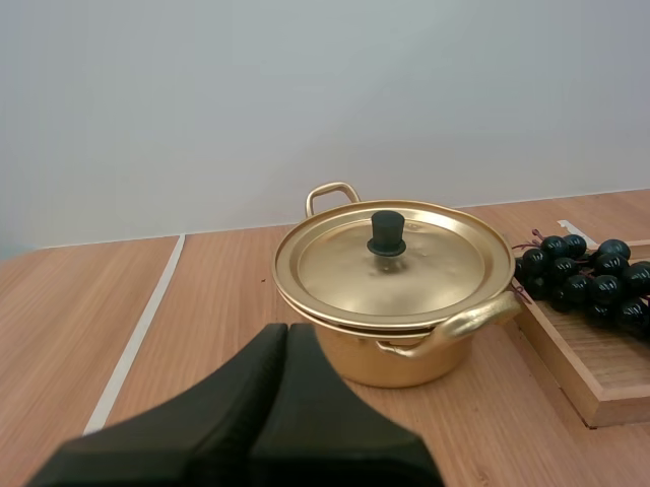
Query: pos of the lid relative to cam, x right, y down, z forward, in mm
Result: [35, 15, 269]
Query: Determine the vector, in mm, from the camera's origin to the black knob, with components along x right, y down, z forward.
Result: [39, 1, 277]
